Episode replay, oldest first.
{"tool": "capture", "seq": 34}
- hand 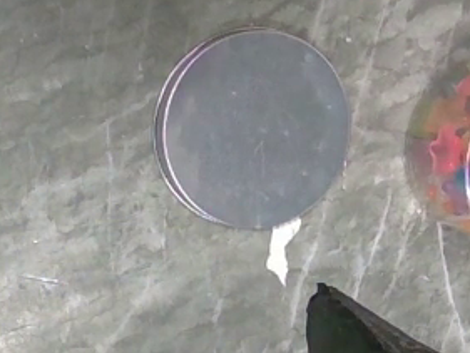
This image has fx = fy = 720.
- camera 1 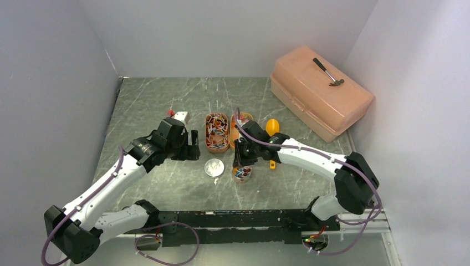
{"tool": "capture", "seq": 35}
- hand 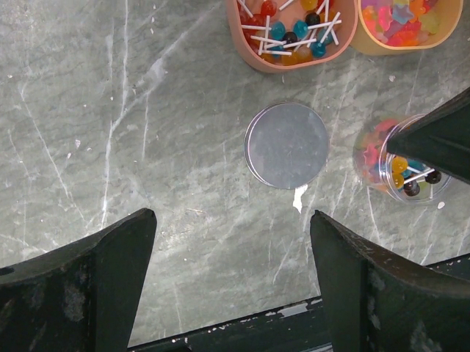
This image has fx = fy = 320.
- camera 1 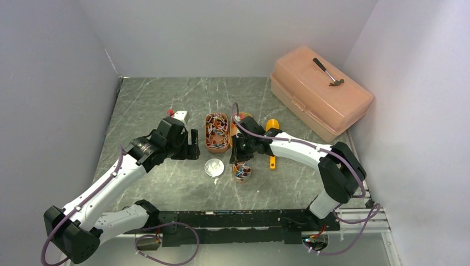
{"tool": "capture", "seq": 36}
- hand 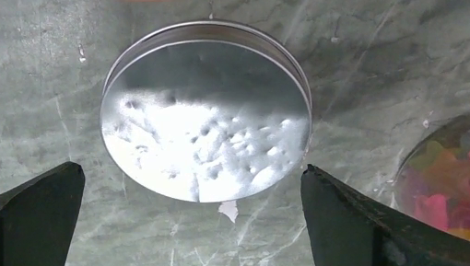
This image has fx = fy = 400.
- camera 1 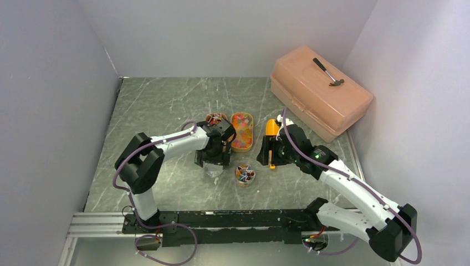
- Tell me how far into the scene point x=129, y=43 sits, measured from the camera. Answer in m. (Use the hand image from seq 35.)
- 0.272 m
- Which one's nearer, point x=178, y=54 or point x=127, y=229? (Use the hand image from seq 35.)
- point x=127, y=229
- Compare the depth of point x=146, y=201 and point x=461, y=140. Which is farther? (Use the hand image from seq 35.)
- point x=146, y=201
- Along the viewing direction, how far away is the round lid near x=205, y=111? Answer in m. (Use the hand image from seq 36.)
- 0.148 m
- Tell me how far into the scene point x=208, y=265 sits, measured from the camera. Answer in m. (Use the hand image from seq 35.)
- 0.322 m
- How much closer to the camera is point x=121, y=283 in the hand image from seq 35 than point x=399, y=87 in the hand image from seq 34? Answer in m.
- 0.223 m
